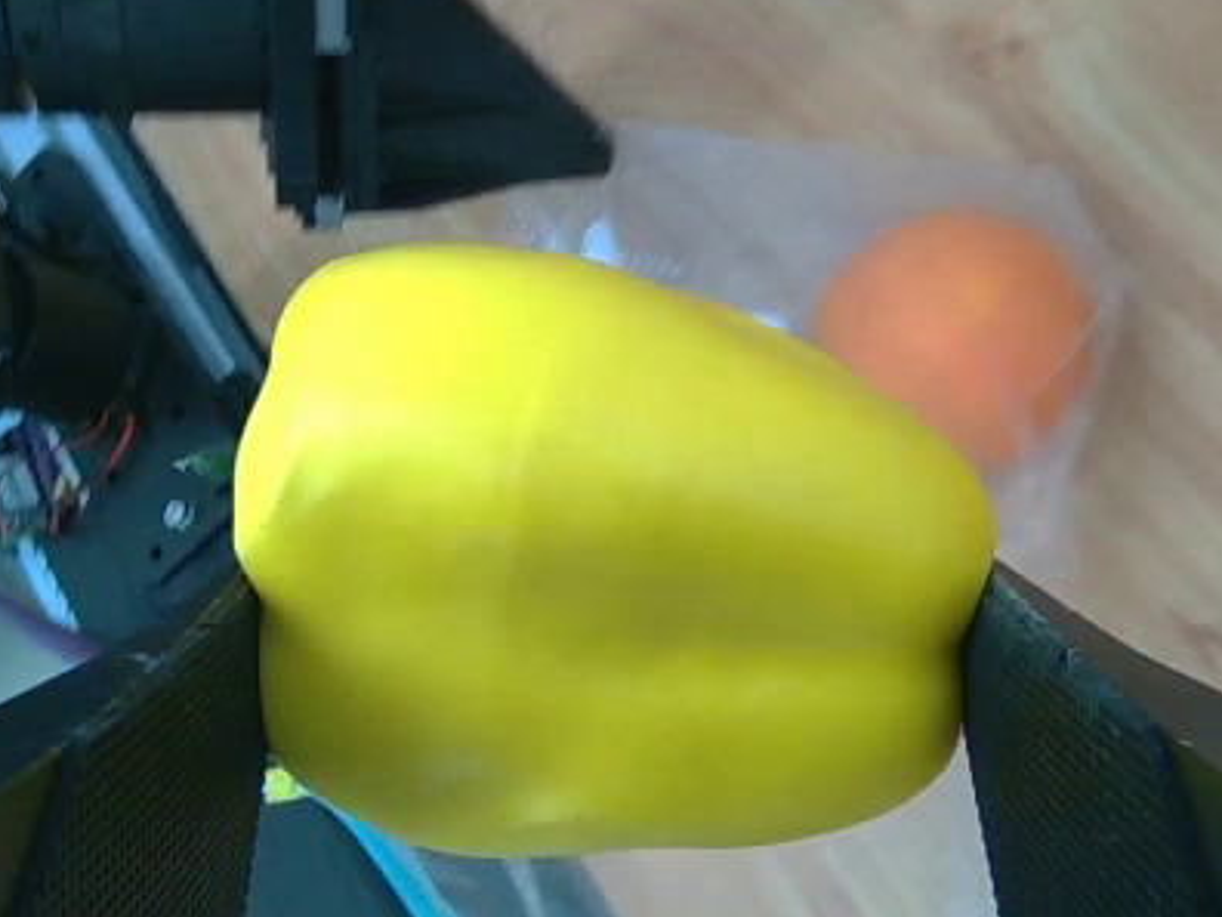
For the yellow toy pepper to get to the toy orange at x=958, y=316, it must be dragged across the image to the right.
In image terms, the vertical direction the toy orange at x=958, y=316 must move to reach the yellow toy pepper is down.
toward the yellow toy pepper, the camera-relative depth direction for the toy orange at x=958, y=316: closer
